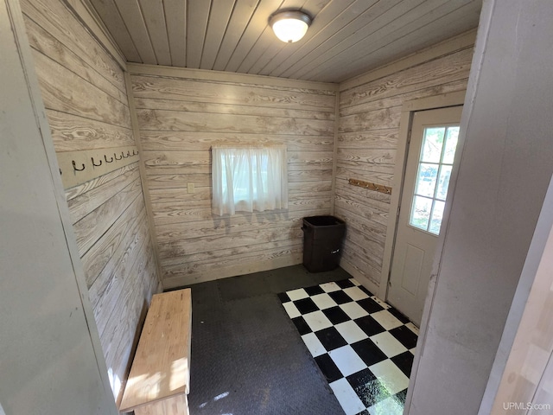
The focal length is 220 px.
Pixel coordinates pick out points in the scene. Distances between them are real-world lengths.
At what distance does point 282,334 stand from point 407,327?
3.81 ft

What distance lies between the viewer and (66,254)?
1.54 ft

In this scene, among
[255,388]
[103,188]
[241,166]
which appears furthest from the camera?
[241,166]

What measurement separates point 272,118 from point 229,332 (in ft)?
7.39

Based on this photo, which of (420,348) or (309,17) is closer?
(420,348)

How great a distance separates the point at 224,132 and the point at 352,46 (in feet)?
4.63

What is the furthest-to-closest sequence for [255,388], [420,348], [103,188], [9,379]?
[255,388], [103,188], [420,348], [9,379]

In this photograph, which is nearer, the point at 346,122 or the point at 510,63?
the point at 510,63

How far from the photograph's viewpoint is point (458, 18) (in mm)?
1346

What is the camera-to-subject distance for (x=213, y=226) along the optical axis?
264 cm

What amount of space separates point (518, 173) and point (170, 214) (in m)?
2.61

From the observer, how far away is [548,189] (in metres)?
0.32

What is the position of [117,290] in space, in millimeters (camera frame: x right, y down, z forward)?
(-868, 449, 1210)

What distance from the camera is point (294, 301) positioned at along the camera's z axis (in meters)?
2.42

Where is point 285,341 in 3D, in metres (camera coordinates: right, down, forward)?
(0.08, 1.15, 1.90)

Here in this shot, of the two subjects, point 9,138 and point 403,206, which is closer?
point 9,138

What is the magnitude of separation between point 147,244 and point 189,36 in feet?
5.88

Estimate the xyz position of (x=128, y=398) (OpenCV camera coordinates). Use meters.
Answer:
(-0.74, 0.96, 1.12)

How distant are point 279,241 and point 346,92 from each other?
2.02m

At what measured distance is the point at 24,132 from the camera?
1.24 ft

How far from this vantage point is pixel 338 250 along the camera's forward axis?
9.54 ft

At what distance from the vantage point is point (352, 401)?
1445 mm

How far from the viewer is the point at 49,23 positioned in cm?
84
